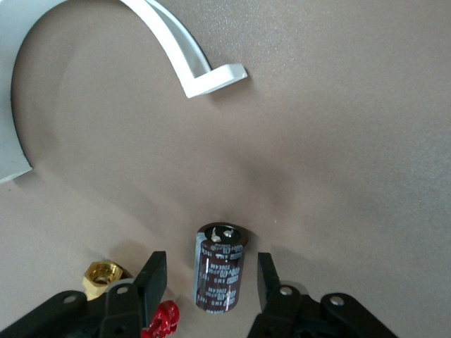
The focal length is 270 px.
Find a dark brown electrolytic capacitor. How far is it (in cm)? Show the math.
Location: (220, 266)
Edges: (210, 312), (224, 223)
Size in the image = √((224 - 210)² + (312 - 223)²) = 90 px
True size ≈ 5.3 cm
Depth = focal length × true size / size in the image = 270 × 5.3 / 90 = 15.9 cm
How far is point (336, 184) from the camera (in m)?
0.149
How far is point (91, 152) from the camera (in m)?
0.185
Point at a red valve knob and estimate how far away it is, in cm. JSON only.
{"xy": [161, 320], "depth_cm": 17.7}
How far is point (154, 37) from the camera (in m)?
0.152
